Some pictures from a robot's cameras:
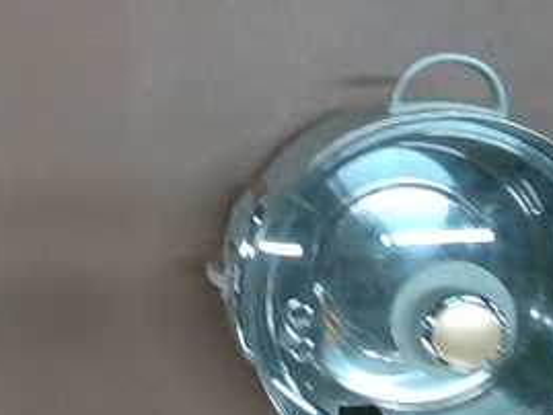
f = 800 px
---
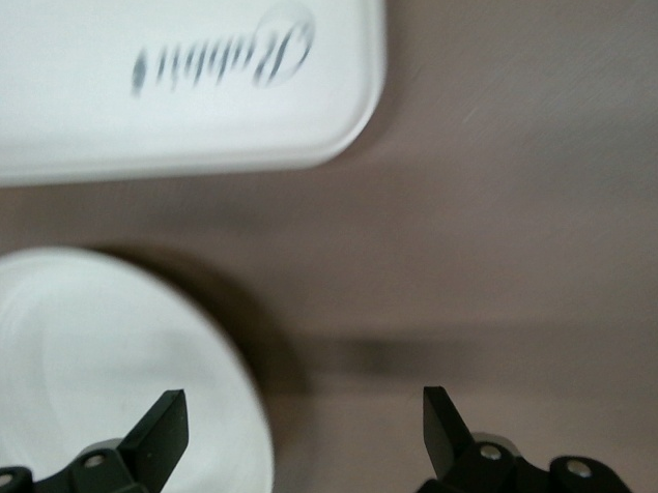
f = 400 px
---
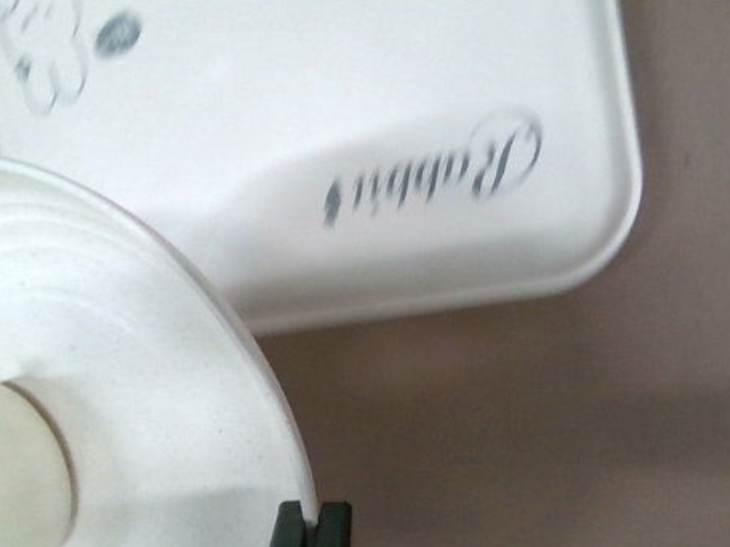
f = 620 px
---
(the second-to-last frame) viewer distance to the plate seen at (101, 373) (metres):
0.231
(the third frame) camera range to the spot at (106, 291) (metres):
0.166
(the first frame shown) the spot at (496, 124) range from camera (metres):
0.515
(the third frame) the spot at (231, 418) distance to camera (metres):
0.162
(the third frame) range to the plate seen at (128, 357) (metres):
0.169
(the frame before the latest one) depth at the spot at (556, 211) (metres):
0.162
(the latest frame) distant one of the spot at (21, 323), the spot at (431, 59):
spot at (431, 59)
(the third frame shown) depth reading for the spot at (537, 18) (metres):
0.210
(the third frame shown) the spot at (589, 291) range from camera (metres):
0.215
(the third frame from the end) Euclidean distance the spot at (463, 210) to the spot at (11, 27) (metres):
0.373
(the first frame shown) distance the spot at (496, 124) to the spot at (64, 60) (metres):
0.321
